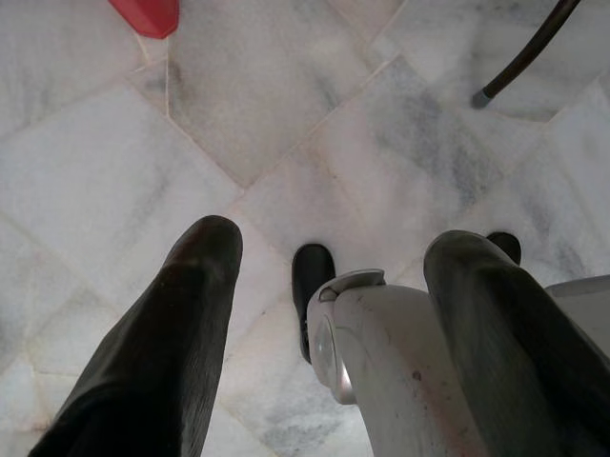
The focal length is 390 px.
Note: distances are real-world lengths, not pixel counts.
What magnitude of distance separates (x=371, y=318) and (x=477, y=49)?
598 millimetres

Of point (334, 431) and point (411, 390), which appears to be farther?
point (334, 431)

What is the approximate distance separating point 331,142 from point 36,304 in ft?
1.80

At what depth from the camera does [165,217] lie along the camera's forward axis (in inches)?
24.68

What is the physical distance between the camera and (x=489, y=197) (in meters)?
0.65

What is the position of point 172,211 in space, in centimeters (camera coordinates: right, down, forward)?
(-21.7, -2.5, 62.7)

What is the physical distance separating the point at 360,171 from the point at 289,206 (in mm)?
130

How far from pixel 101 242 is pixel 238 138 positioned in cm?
27.9

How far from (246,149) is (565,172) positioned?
53.7 cm

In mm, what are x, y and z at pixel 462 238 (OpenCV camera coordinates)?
(39, 3, 97)

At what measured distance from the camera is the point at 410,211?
64.2 cm

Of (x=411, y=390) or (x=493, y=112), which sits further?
(x=493, y=112)

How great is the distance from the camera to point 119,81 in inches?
24.16

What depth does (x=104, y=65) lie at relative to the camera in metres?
0.61

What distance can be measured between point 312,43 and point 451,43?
0.752 feet

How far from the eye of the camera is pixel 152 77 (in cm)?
61.5

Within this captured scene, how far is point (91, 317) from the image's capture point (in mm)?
632

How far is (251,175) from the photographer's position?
62.7 centimetres

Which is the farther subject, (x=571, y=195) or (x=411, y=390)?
(x=571, y=195)

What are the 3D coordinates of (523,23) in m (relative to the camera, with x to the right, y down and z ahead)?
(0.359, -0.338, 0.635)

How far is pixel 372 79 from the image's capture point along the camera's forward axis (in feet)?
2.07
